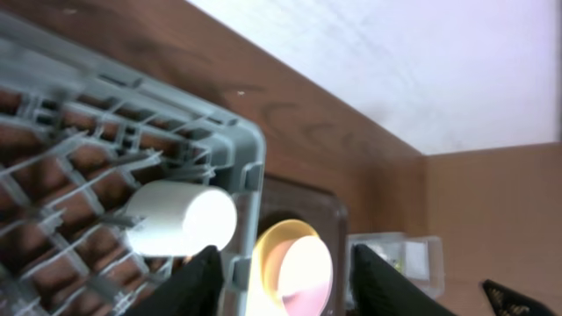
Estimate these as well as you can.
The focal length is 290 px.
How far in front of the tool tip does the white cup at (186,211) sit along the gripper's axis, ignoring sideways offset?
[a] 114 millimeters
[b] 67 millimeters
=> [a]
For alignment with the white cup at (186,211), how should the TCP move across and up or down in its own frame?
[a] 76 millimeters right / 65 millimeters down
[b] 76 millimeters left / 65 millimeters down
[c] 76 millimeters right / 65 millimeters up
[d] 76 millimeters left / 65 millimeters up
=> [b]
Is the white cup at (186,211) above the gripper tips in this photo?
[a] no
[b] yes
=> [b]
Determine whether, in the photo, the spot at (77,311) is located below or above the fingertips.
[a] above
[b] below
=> [b]
